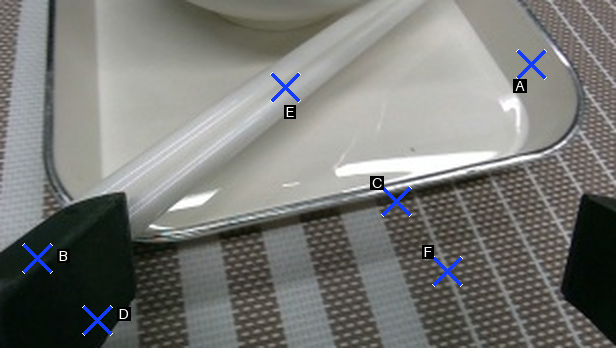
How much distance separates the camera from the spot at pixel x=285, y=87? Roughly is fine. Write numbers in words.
Thirteen centimetres
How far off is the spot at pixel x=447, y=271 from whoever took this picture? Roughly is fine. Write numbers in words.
Twelve centimetres
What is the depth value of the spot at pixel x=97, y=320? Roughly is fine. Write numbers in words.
Seven centimetres
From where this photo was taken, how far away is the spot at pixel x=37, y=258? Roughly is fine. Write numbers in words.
Six centimetres
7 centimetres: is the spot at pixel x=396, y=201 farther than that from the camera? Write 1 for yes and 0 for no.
1
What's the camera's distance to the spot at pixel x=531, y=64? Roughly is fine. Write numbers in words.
Fifteen centimetres
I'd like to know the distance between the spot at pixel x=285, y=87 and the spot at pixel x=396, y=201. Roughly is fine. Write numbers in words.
Five centimetres
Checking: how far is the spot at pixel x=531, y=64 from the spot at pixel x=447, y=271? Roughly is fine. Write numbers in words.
Eight centimetres
